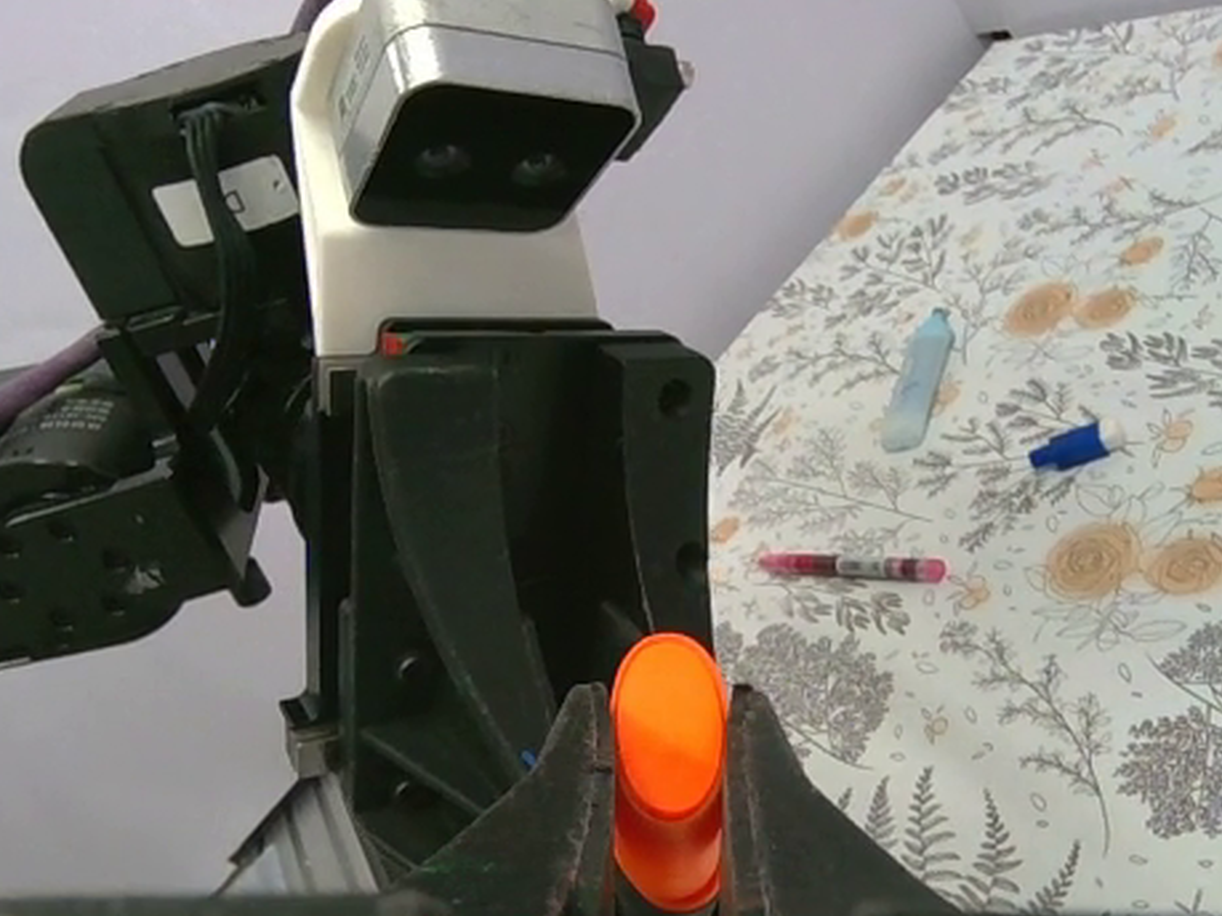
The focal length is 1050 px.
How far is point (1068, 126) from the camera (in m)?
0.638
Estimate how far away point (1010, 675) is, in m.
0.423
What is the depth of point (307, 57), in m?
0.169
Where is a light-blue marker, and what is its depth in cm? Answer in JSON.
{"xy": [930, 347], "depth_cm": 57.0}
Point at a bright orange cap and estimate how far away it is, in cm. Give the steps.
Pixel: (669, 690)
Edge pixels: (669, 635), (669, 909)
Apparent size = 909 − 635 = 274 px
Actual size ≈ 3.5 cm
Distance from the camera = focal length × actual size / apparent size = 1050 × 3.5 / 274 = 13.4 cm
